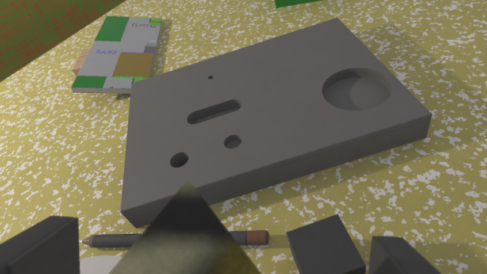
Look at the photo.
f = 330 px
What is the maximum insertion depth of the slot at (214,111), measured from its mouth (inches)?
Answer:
0.4
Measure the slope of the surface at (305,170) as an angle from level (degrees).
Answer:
90
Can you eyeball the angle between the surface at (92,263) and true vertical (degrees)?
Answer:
90
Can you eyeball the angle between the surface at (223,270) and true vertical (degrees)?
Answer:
13
